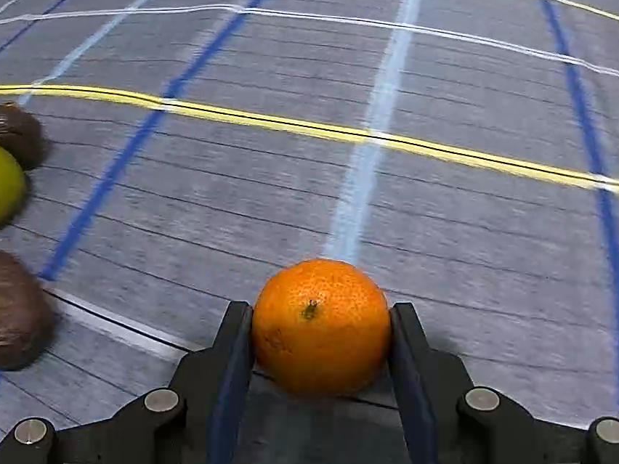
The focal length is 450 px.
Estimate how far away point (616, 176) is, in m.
0.170
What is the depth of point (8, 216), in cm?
16.3
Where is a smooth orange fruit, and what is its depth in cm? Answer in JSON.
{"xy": [320, 328], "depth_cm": 10.2}
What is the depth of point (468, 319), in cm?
13.2
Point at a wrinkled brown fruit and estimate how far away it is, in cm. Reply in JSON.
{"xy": [1, 318], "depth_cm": 11.3}
